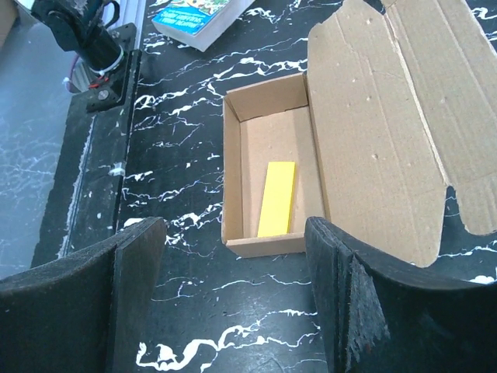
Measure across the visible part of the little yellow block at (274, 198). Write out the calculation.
Physical size ≈ 3.1 cm
Endpoints: (263, 197), (292, 201)
Size in pixels = √((292 − 263)² + (201 − 197)²) = 29 px
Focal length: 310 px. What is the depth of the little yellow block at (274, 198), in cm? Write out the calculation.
Distance = focal length × physical size ÷ size in pixels = 310 × 3.1 ÷ 29 = 33.1 cm
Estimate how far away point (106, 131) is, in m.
0.47
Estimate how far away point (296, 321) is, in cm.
27.5
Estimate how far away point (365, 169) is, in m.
0.24
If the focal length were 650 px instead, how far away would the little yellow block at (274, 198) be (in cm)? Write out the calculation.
Distance = focal length × physical size ÷ size in pixels = 650 × 3.1 ÷ 29 = 69.5 cm
